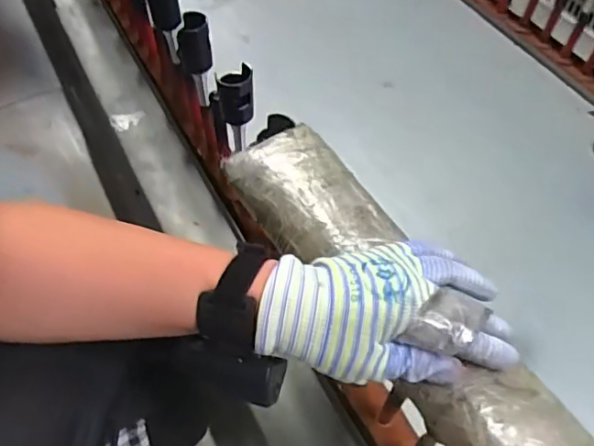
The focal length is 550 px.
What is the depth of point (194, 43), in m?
0.674
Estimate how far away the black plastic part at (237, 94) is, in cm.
62.9
